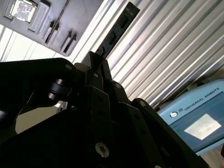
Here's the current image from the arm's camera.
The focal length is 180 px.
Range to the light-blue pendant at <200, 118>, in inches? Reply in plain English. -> The camera is separated from the light-blue pendant at <200, 118> by 15.9in.
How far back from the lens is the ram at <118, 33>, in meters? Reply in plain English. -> The camera sees the ram at <118, 33> at a depth of 0.141m.
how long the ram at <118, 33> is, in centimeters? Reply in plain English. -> The overall length of the ram at <118, 33> works out to 4.8cm.
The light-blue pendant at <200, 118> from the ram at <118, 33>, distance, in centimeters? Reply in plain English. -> A string stretched from the light-blue pendant at <200, 118> to the ram at <118, 33> would measure 37.8cm.
